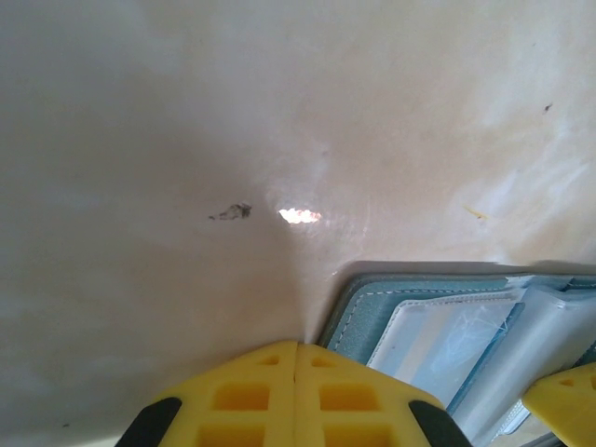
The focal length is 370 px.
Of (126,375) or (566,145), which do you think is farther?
(566,145)

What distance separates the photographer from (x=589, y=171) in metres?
0.11

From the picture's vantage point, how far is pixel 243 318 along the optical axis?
7.9 centimetres

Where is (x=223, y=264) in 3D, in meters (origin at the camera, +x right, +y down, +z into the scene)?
(-0.013, 0.007, 0.069)

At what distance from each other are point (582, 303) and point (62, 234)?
0.503 ft

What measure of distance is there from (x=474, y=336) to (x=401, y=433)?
0.07 m

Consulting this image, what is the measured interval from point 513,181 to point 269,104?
0.234 feet

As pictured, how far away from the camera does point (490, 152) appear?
8.4 cm

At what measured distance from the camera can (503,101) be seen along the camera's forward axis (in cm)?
7.8

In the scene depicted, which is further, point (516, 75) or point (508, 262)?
point (508, 262)

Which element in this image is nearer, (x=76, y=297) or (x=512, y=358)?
(x=76, y=297)

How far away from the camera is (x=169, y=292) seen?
67mm

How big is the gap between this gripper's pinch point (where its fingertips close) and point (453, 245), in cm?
5.2

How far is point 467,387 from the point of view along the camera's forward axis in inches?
5.32

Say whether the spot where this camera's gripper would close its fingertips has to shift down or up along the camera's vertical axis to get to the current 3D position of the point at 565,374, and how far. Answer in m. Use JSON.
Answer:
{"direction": "down", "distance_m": 0.032}

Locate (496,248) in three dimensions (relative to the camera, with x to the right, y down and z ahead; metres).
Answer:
(0.060, 0.006, 0.107)

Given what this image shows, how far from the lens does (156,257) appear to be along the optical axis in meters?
0.06

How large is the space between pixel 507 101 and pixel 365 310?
0.06 meters

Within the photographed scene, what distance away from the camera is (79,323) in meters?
0.06

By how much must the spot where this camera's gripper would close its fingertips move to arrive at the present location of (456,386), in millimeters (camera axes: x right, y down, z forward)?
(58, 22, 35)

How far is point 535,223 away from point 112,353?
118mm

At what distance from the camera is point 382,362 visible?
0.10 m

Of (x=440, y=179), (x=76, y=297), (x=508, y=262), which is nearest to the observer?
(x=76, y=297)

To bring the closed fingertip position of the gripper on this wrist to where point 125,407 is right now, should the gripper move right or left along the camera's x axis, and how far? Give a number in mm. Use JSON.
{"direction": "left", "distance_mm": 36}

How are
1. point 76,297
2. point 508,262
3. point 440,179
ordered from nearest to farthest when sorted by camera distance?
point 76,297
point 440,179
point 508,262

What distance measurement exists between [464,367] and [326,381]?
0.07 m

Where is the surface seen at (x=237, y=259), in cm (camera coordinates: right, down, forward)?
(-1.0, 0.6, 7.0)
